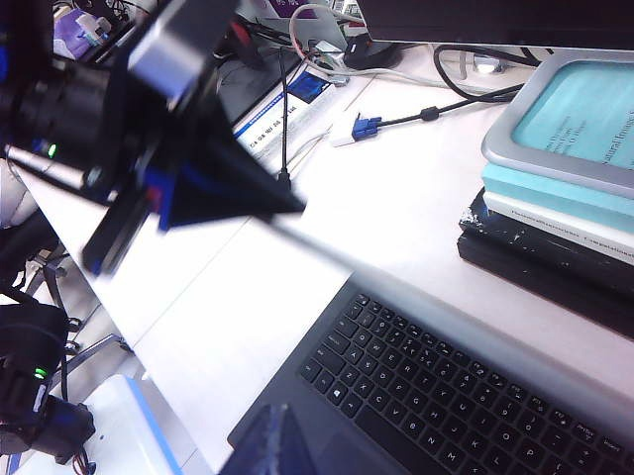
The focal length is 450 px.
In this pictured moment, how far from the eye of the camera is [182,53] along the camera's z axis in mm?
175

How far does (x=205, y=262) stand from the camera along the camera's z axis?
0.661 meters

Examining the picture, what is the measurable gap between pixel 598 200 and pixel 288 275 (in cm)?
34.8

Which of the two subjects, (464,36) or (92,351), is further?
(92,351)

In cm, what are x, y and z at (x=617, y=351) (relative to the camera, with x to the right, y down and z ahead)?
(23.0, 9.0, 35.3)

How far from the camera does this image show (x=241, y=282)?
0.601 meters

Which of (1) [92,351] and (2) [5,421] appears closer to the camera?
(2) [5,421]

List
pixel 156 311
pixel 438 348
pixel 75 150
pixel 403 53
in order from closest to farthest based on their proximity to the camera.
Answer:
1. pixel 75 150
2. pixel 438 348
3. pixel 156 311
4. pixel 403 53

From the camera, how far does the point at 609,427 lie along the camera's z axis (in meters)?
0.317

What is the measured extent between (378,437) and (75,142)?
319mm

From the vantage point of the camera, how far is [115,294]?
721mm

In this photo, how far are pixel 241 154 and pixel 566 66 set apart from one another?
32.7cm

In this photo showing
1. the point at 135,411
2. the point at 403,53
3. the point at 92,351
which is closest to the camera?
the point at 135,411

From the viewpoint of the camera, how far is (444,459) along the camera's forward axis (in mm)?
352

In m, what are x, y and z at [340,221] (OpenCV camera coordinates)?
(0.023, -0.019, 0.581)

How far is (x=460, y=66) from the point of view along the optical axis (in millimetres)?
623

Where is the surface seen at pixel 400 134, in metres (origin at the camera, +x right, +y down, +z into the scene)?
(0.108, -0.141, 0.624)

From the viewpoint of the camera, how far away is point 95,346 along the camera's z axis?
2.056m

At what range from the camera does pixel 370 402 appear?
0.406 meters

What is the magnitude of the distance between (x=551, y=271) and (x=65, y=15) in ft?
4.519

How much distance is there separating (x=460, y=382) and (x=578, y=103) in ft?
0.843
